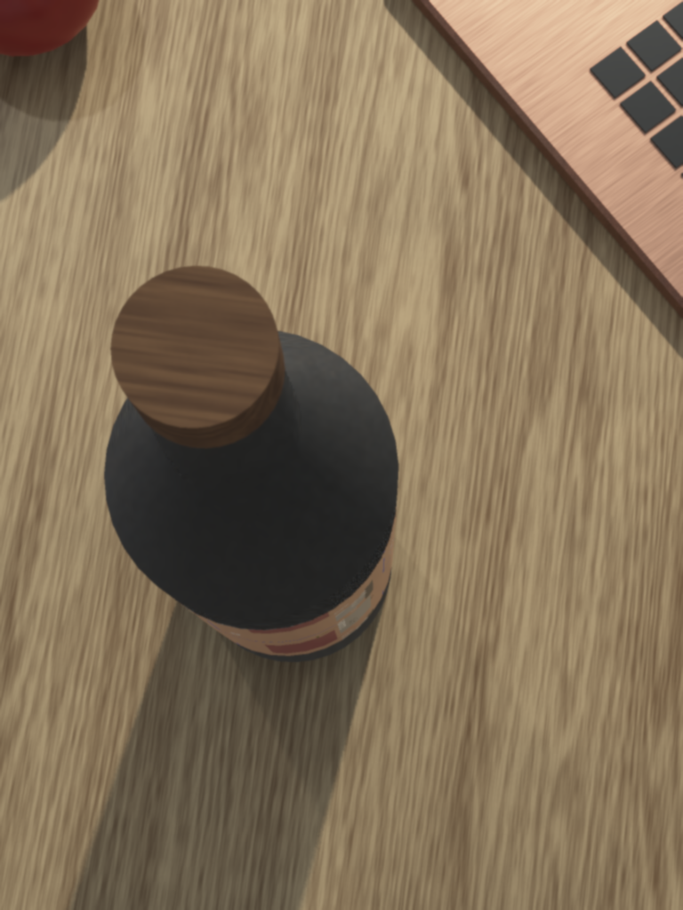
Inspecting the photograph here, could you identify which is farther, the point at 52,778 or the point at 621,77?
the point at 621,77

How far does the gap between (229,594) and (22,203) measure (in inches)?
11.35

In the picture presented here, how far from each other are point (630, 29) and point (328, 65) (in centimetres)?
12.4

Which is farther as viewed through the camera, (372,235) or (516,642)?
(372,235)

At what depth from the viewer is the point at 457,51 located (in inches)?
22.95

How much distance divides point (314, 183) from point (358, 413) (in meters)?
0.252

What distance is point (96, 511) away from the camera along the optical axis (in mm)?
552

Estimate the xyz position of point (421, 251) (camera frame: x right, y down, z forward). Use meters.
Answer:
(0.032, -0.082, 0.571)

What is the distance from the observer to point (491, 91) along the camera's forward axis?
1.900 ft

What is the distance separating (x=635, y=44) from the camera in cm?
57.2

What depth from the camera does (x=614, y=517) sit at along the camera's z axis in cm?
54.7

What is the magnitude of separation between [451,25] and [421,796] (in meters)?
0.307

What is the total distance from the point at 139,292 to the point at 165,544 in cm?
9.9

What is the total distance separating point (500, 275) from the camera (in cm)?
56.8

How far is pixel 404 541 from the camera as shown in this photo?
54.7 centimetres

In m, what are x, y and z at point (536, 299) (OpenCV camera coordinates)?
(0.078, -0.062, 0.565)

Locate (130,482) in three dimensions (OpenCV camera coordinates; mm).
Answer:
(-51, 7, 341)

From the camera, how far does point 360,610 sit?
45.2 centimetres

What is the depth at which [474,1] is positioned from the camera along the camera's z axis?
579 mm

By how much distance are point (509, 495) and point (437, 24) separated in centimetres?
19.7
